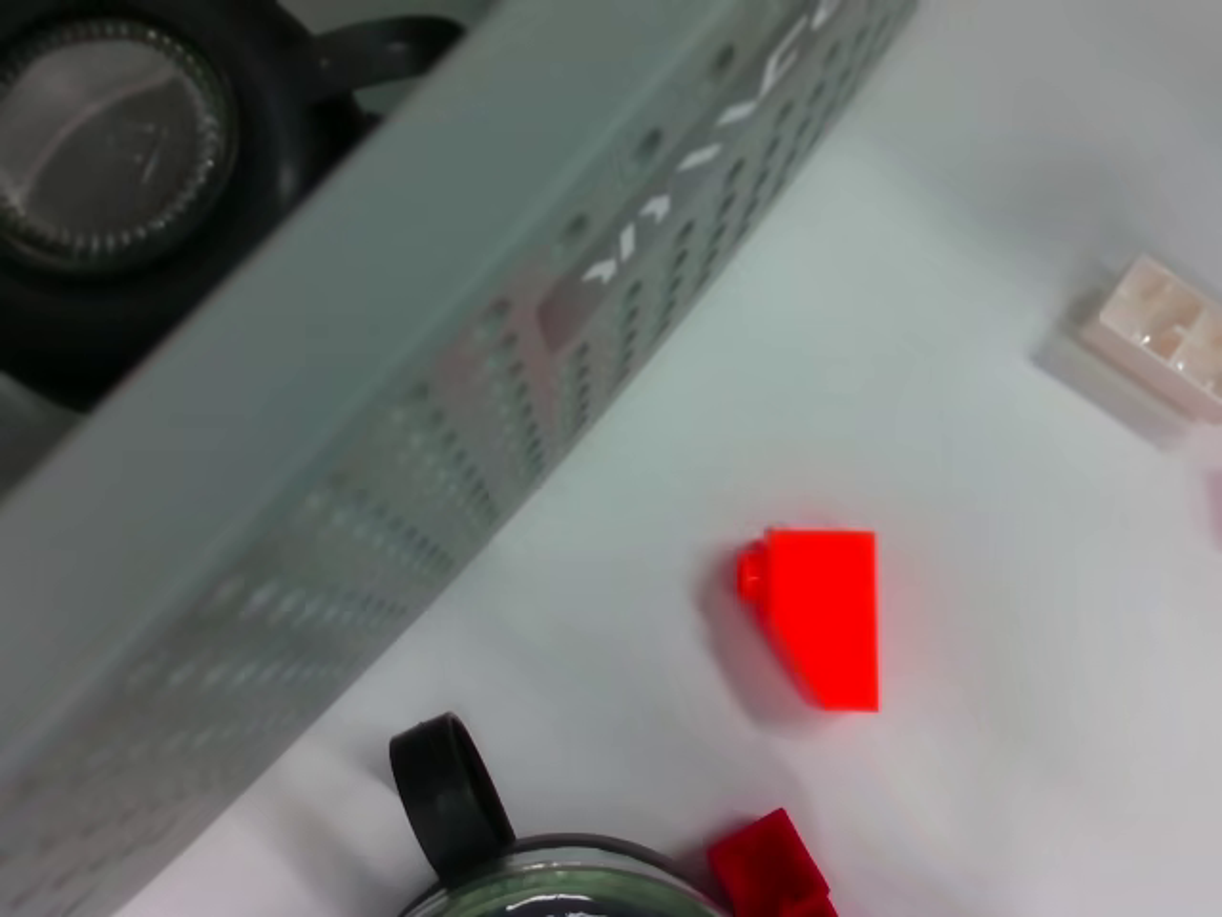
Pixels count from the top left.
Grasp planning: width of the red wedge, in mm? Just the number. 22
Give me a length estimate for the red wedge. (in mm) Just the number. 32
please estimate depth for the red wedge
(in mm) Just the number. 202
